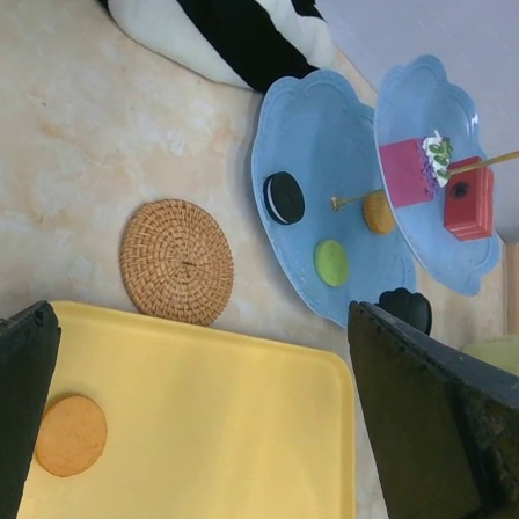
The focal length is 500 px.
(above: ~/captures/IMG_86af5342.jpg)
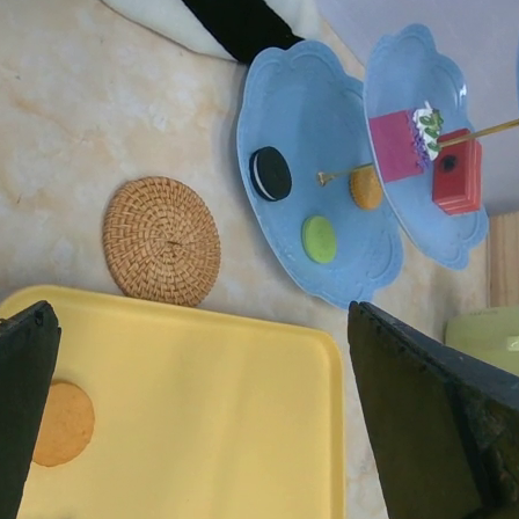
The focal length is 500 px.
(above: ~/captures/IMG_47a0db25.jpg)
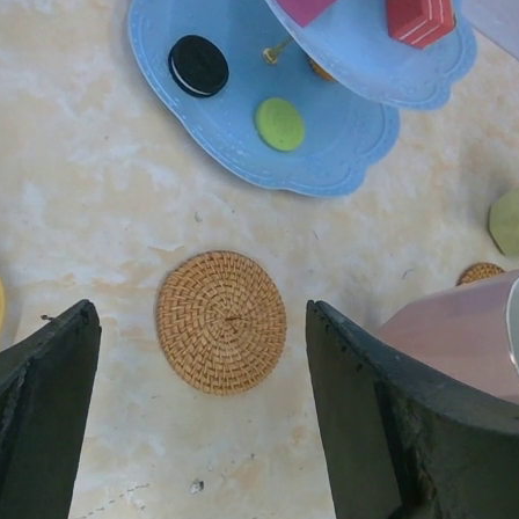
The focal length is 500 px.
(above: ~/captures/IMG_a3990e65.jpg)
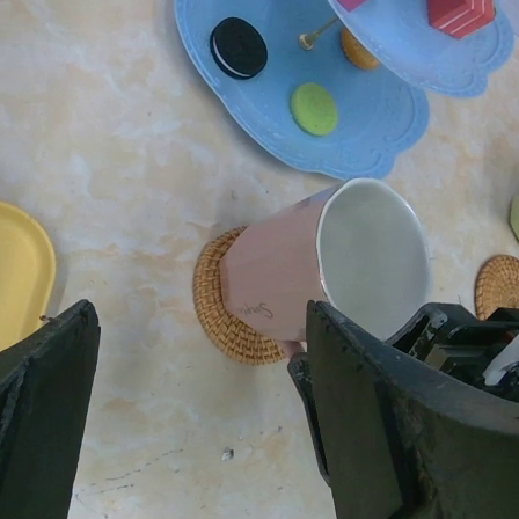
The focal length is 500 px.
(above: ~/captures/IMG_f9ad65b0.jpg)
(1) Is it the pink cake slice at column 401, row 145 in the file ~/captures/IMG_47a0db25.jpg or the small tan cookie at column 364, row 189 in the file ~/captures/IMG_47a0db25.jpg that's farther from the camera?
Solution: The small tan cookie is the farther one.
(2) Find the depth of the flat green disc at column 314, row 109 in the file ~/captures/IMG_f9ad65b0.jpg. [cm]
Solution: That's 40.3 cm.
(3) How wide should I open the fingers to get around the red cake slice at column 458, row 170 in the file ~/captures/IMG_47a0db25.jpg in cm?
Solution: Approximately 3.9 cm.
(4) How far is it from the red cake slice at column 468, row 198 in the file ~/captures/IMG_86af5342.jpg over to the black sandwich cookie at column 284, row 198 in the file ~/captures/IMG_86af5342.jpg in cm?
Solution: I'd say 15.4 cm.
